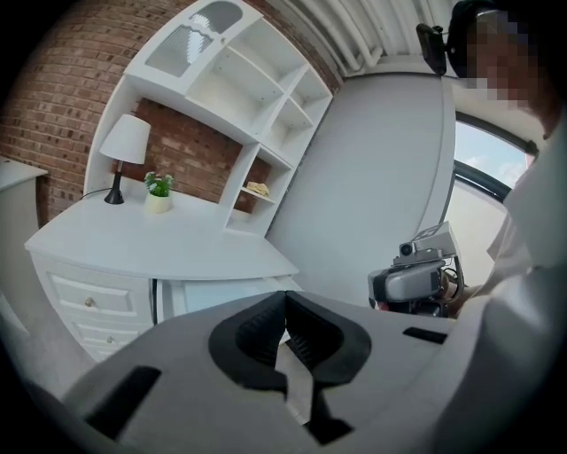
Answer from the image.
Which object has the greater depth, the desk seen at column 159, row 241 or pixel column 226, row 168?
pixel column 226, row 168
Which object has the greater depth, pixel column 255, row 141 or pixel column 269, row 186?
pixel column 269, row 186
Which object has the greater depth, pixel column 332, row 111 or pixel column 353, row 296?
pixel column 332, row 111
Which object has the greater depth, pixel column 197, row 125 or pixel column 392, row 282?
pixel column 197, row 125
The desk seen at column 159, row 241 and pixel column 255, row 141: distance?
24.5 inches
